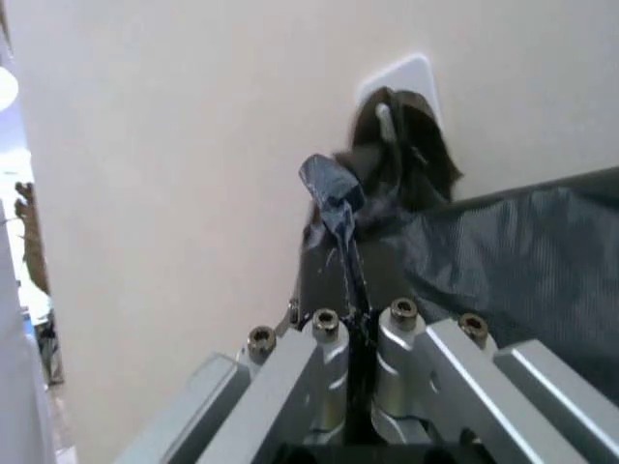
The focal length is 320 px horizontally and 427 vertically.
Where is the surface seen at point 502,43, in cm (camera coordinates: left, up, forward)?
(-10.7, 7.8, 17.1)

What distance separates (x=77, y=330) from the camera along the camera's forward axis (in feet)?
1.430

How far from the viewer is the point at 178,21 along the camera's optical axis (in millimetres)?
293

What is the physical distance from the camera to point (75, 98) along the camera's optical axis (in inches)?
15.35

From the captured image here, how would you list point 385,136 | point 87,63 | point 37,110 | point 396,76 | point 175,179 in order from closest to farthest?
point 385,136 < point 396,76 < point 175,179 < point 87,63 < point 37,110

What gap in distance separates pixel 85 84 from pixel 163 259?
0.200m

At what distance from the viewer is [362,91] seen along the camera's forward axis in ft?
0.699

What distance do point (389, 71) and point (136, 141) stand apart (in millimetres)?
272

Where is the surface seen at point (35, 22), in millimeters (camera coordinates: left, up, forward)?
(368, 215, 424)

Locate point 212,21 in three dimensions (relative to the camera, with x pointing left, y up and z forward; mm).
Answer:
(82, 139, 272)

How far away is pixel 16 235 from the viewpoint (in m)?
0.898

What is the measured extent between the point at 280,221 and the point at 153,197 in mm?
162

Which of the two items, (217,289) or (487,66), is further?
(217,289)

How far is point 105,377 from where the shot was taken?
0.409 m

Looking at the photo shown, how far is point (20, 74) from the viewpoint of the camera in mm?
455

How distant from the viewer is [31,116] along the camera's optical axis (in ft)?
1.474

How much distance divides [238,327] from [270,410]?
0.761ft

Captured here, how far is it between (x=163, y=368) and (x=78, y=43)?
30.9cm

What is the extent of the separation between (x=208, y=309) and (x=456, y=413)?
0.878 feet

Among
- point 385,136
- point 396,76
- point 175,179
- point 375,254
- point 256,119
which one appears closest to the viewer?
point 375,254

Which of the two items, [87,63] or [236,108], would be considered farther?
[87,63]

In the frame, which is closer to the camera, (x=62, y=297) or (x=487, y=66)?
(x=487, y=66)

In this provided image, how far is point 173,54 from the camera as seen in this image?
0.299m
